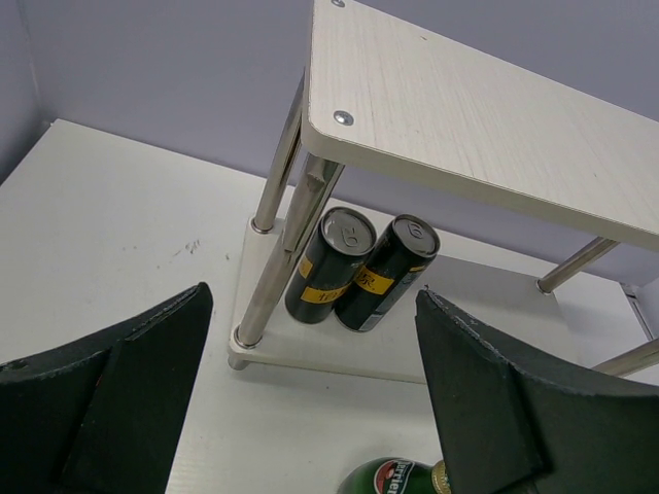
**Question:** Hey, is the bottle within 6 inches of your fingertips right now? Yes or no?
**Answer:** No.

